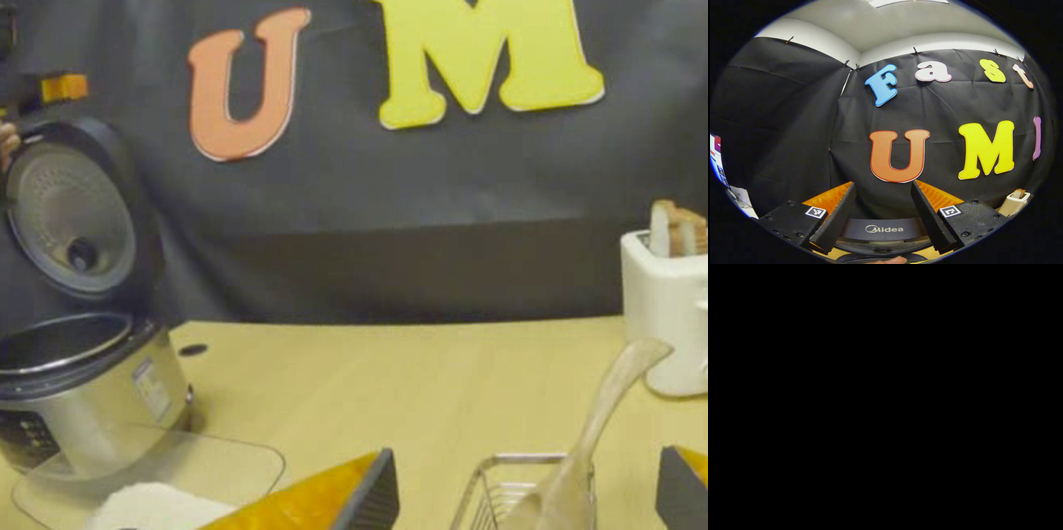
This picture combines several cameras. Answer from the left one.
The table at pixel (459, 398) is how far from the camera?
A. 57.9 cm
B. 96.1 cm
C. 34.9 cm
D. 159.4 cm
A.
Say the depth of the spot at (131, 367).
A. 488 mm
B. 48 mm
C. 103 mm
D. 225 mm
A.
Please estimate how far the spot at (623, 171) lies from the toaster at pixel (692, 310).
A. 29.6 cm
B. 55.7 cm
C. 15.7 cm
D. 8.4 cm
A.
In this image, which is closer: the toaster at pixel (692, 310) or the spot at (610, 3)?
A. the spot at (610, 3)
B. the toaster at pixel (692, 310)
B.
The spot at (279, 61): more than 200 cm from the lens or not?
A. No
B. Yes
A.
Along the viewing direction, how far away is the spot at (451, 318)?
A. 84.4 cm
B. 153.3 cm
A.
